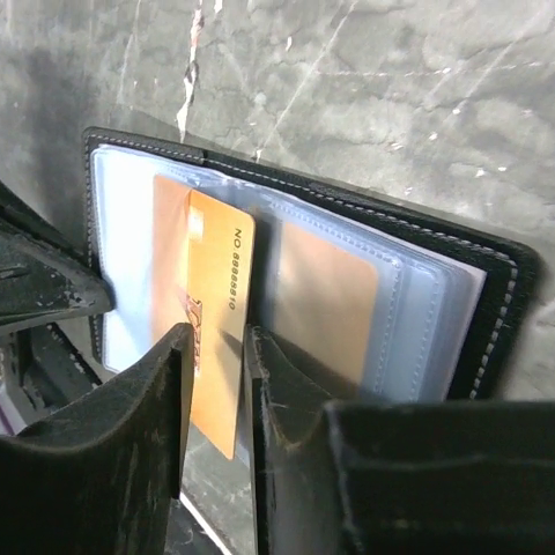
| sideways alignment to the black leather holder at (497, 254) | right: 5.8 cm |
| the card holder at (449, 274) sideways correction | right: 4.9 cm |
